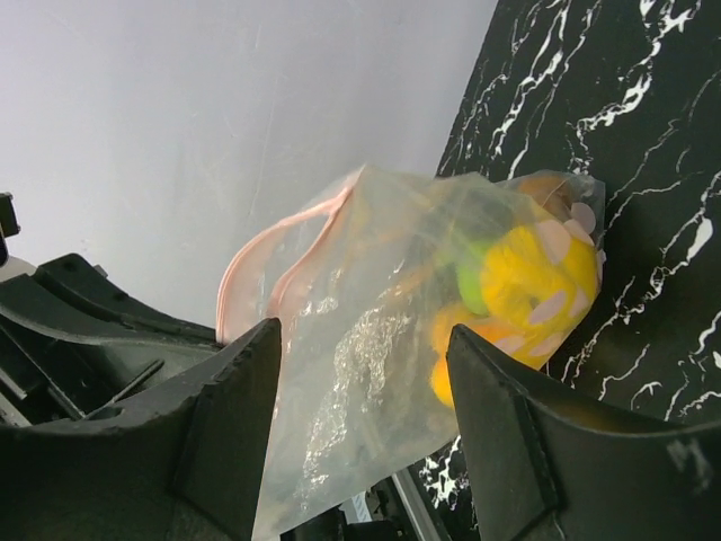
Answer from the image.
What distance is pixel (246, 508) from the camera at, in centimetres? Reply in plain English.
From where the picture was taken, pixel (246, 508) is about 10.5 cm away.

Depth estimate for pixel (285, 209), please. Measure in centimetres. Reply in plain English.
The range from the camera to pixel (285, 209) is 61.4 cm.

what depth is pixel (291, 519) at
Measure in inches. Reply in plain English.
From where the picture was taken, pixel (291, 519) is about 8.9 in away.

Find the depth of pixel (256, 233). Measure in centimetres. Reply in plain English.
In this image, the depth of pixel (256, 233) is roughly 61.9 cm.

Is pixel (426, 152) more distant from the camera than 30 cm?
Yep

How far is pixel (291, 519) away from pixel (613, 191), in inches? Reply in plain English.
Straight-line distance, pixel (291, 519) to pixel (613, 191): 12.5 in.

